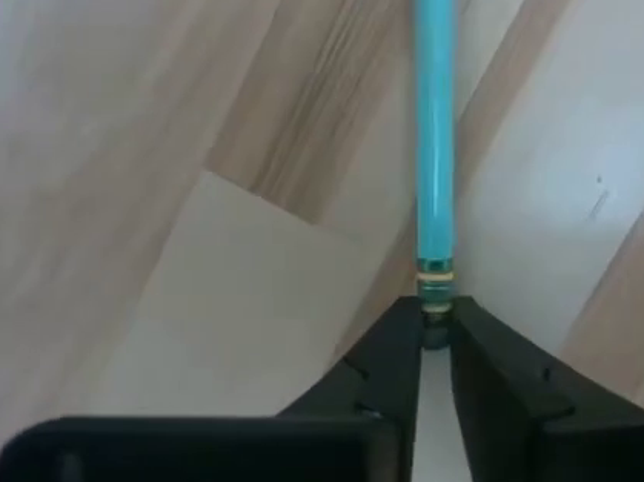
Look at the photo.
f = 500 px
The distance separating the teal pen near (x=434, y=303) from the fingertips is 17 millimetres.
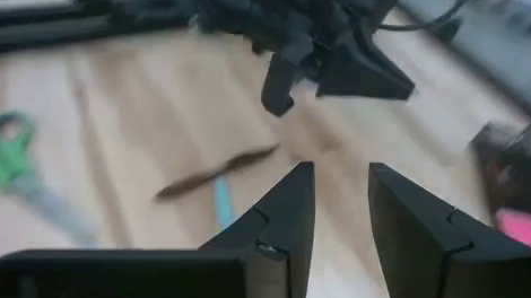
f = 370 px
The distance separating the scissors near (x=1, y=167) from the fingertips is 379 millimetres.
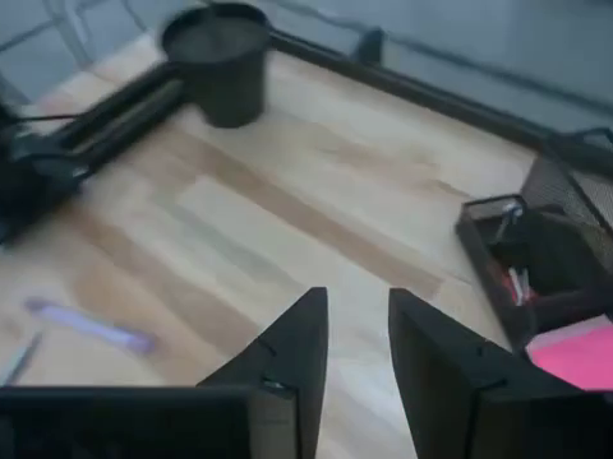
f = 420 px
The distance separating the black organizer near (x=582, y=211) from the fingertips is 257 millimetres.
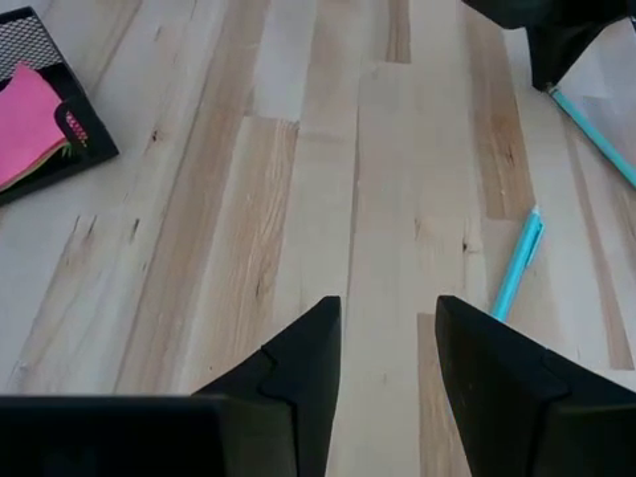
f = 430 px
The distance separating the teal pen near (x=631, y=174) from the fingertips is 314 millimetres.
